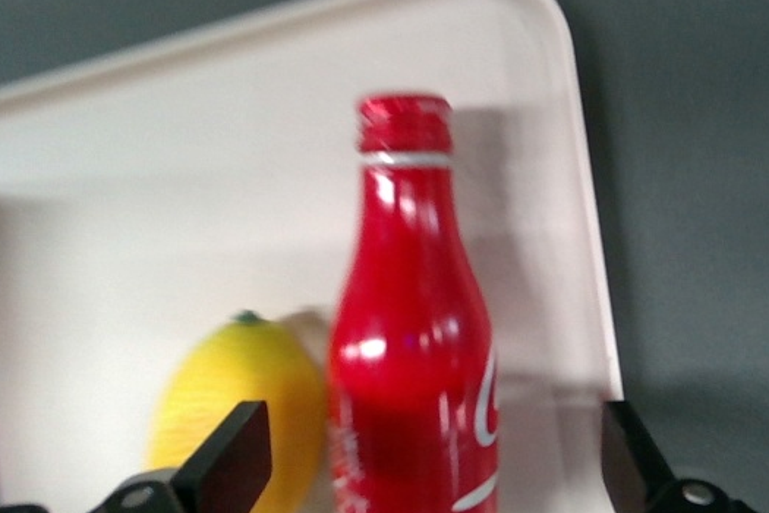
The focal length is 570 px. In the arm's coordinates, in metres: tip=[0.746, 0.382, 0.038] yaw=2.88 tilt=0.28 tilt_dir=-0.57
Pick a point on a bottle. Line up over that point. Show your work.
Bottle: pixel (410, 352)
Where the gripper would land: (430, 410)
Offset right in the picture ≈ -0.004 m
Offset up in the picture ≈ 0.016 m
Picture right, in the arm's axes = (cos(yaw), sin(yaw)) = (cos(2.88), sin(2.88)) = (-0.966, 0.259)
Picture up, in the arm's axes = (-sin(yaw), cos(yaw)) = (-0.259, -0.966)
Move = offset right × picture right + offset up × picture up = -0.004 × (-0.966, 0.259) + 0.016 × (-0.259, -0.966) = (0.000, -0.016) m
New position = tip + move = (0.746, 0.382) + (0.000, -0.016) = (0.746, 0.366) m
Distance to move = √(0.000² + (-0.016)²) = 0.016 m
Lined up before the move (within 0.02 m)? 0.016 < 0.02, so yes
